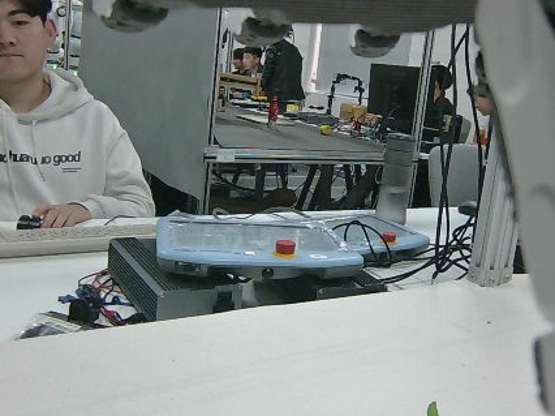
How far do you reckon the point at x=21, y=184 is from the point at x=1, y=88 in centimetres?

22.6 centimetres.

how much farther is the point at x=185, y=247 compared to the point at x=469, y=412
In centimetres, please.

32.3 centimetres.

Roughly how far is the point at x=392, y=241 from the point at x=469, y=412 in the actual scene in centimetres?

69.0 centimetres.

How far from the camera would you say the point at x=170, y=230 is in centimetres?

94.1 centimetres.

